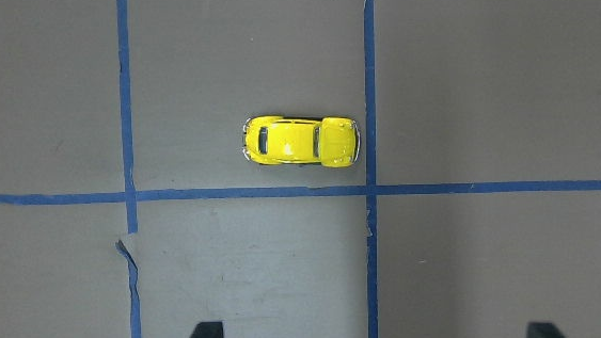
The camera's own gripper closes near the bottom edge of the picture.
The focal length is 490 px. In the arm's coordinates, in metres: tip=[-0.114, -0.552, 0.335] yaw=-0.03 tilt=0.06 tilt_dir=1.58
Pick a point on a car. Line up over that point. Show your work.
Car: at (300, 141)
Where the gripper would land: (346, 196)
Offset right in the image ~ -0.044 m
Offset up in the image ~ 0.058 m
Image right, in the arm's axes = (cos(yaw), sin(yaw)) = (cos(-0.03), sin(-0.03)) = (1.000, -0.030)
Image up, in the arm's axes = (-sin(yaw), cos(yaw)) = (0.030, 1.000)
Move = offset right * image right + offset up * image up = -0.044 * (1.000, -0.030) + 0.058 * (0.030, 1.000) = (-0.042, 0.059) m
Target = tip + move = (-0.114, -0.552) + (-0.042, 0.059) = (-0.156, -0.493) m
Distance to move = sqrt((-0.042)**2 + 0.059**2) = 0.072 m
Lined up before moving (within 0.02 m)? 0.072 >= 0.02, so no
